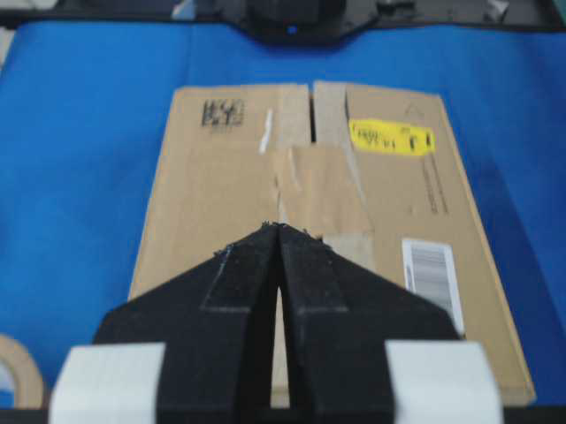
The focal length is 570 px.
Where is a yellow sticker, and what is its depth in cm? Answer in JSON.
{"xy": [376, 136], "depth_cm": 40.6}
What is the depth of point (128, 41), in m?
0.683
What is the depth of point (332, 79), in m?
0.642
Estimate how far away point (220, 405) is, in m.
0.073
